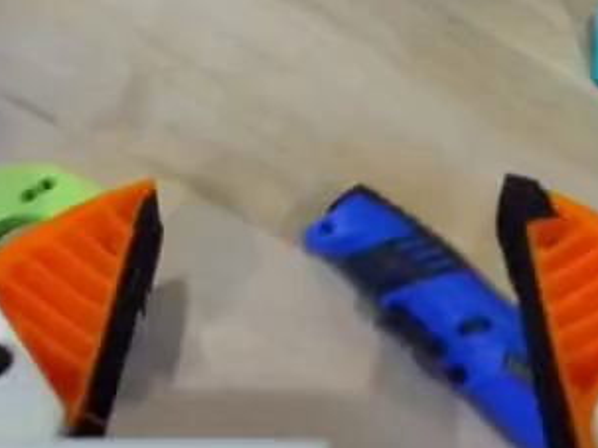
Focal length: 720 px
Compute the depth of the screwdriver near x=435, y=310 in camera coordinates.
Close to 34.0 centimeters.
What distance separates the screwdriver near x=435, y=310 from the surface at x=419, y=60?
It's about 15.7 centimeters.
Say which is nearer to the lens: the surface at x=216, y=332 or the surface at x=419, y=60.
Going with the surface at x=216, y=332.
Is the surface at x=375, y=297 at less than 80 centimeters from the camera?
Yes
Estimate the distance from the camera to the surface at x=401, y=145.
Approximately 40.0 centimeters.
